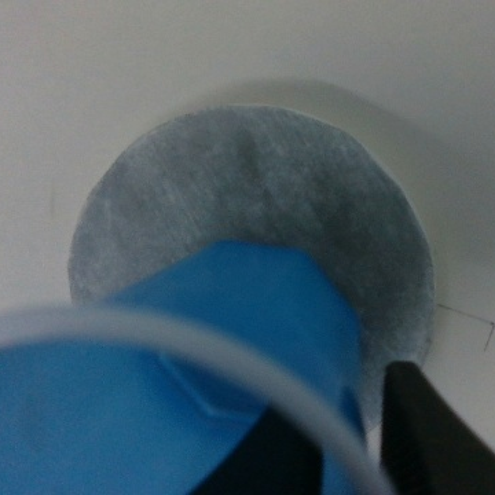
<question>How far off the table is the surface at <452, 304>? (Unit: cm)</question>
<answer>Approx. 0.0 cm</answer>
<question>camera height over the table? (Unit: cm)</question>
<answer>Approx. 15.0 cm</answer>
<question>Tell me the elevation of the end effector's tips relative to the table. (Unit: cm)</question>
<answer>Approx. 3.5 cm</answer>
